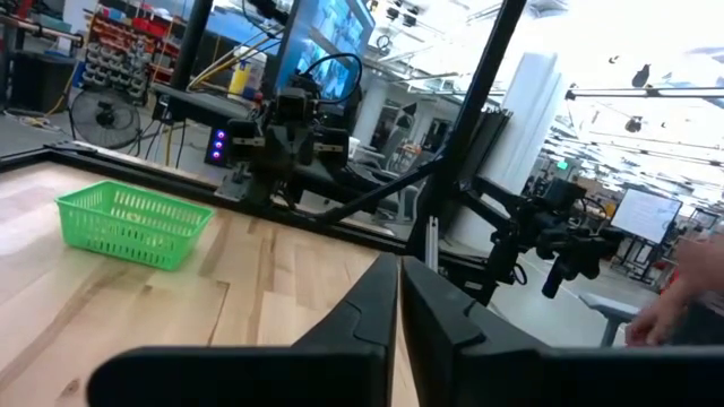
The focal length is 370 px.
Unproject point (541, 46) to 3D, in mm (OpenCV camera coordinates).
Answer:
(1871, -1705, 3861)

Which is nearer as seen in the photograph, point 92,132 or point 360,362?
point 360,362

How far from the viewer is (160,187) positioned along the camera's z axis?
0.633 m

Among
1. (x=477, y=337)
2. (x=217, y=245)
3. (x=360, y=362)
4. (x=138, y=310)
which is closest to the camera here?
(x=360, y=362)

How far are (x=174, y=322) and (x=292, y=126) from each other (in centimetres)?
32.2

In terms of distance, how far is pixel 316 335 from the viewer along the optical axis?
0.062 meters

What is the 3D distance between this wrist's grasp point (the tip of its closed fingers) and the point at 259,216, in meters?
0.570

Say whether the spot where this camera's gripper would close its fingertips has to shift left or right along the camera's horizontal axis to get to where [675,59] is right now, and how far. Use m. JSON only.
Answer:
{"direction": "right", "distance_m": 3.211}

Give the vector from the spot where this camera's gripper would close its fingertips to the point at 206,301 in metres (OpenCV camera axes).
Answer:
(-0.179, 0.081, 0.278)

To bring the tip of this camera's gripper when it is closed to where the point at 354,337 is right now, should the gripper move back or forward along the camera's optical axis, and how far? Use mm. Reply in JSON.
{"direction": "back", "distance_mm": 49}

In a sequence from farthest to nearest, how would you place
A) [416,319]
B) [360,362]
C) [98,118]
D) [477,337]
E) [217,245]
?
[98,118] → [217,245] → [416,319] → [477,337] → [360,362]

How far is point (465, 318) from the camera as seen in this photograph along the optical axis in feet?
0.222

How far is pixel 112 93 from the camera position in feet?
9.697

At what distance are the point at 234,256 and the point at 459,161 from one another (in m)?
0.504

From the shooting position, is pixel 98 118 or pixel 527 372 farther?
pixel 98 118

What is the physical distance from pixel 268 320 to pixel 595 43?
15.168 ft

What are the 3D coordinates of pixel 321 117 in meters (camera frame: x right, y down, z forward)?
(-0.069, -0.144, 0.586)

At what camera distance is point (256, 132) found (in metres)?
0.566

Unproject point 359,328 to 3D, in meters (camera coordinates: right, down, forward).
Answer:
(-0.001, 0.021, 0.064)

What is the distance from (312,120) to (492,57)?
15.32 inches

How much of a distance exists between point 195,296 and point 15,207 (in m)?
0.251

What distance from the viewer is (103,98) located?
295.2cm

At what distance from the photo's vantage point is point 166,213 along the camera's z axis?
0.492 m

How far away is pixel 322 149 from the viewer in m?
0.586

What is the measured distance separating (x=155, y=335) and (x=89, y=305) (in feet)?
0.226

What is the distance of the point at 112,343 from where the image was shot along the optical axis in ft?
0.988
